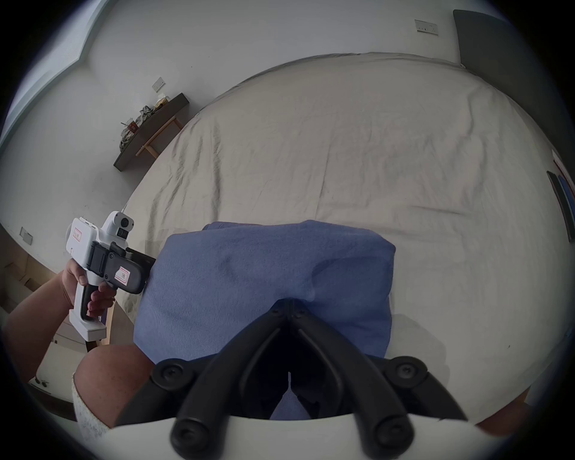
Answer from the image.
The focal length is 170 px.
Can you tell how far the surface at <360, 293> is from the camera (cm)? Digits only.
10.3
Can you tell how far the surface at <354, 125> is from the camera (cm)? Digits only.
21.4
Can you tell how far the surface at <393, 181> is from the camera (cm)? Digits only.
14.8
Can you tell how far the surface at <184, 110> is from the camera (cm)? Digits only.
113.0
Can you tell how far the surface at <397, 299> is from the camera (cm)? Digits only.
10.2
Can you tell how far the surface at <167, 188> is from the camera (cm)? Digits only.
36.5
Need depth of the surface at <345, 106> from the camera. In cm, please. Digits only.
25.3
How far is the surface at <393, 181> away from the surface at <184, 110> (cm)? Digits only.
178.8
